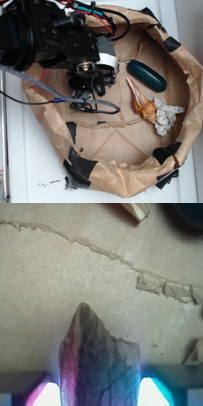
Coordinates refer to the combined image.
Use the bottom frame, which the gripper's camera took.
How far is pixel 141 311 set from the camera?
0.063 meters

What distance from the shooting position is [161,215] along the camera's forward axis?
6.5 centimetres

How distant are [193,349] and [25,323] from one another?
5.9cm

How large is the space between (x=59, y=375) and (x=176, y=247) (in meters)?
0.061

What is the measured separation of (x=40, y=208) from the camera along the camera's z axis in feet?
0.207

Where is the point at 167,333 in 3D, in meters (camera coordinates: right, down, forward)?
(0.023, 0.010, 0.063)

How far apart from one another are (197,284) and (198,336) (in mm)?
19

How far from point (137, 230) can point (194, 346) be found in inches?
1.79

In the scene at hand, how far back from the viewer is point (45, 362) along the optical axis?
0.195 feet

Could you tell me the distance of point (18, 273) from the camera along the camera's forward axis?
6.1 centimetres

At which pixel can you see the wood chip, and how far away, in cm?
(98, 369), 5.8 cm

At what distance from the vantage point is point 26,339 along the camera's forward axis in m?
0.059

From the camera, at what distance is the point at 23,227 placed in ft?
0.204

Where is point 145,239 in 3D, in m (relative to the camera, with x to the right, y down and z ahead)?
(0.015, -0.023, 0.065)

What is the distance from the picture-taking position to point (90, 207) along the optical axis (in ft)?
0.212
